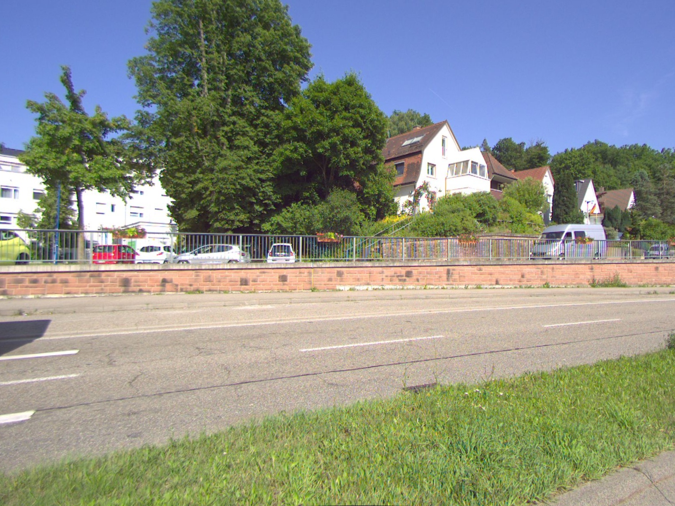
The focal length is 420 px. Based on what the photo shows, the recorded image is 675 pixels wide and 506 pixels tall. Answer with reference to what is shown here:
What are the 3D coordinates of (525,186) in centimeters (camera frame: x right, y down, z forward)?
(1640, -561, 3531)

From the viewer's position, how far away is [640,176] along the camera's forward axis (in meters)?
68.5

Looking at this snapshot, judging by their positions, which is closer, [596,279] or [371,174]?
[596,279]

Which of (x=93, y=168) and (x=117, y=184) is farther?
(x=117, y=184)

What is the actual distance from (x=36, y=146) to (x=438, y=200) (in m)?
21.0

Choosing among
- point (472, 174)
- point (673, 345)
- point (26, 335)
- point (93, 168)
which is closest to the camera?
point (673, 345)

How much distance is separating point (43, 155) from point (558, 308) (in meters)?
16.2

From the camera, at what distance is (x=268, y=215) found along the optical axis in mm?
30455

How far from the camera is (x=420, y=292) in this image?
15.0 metres

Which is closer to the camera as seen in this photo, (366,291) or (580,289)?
(366,291)

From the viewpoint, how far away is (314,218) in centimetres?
2606

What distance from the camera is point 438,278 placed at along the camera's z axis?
60.3 feet

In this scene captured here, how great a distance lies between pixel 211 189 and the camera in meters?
30.0

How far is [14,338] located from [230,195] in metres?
21.8

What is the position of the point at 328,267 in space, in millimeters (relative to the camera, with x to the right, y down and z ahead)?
(-352, 553, 16666)

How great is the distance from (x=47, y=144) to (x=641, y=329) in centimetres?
1714

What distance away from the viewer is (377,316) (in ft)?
33.3

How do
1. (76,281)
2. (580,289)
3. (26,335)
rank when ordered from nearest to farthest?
(26,335) → (76,281) → (580,289)

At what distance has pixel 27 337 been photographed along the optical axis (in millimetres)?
7394

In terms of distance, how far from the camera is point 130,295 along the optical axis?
12.6 meters

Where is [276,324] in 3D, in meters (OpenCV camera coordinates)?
(-1.25, 1.44, 8.76)

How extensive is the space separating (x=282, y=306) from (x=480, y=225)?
1936 centimetres

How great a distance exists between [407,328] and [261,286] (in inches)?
326
